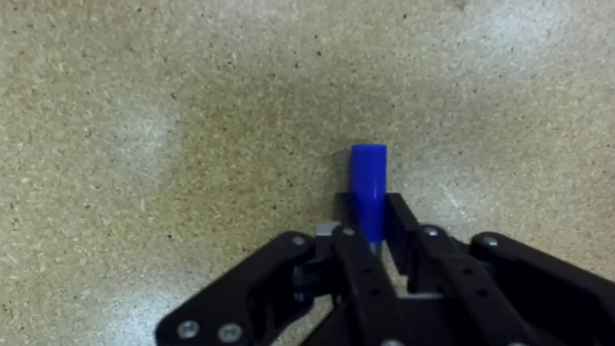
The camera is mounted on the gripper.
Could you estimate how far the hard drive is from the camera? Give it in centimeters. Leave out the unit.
no hard drive in this image
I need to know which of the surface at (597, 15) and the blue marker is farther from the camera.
surface at (597, 15)
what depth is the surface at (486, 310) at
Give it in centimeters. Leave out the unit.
8.1
